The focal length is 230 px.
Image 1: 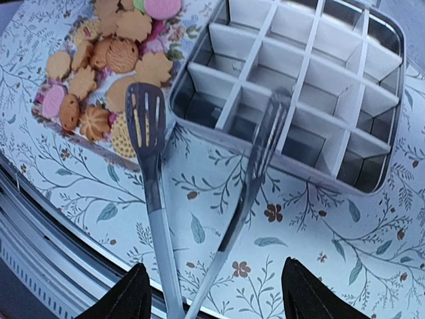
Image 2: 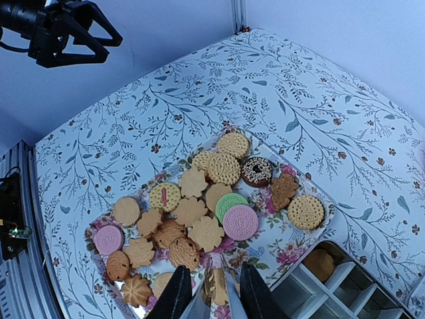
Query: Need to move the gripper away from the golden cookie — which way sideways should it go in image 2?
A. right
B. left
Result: A
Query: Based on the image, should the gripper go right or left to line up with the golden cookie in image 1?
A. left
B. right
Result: A
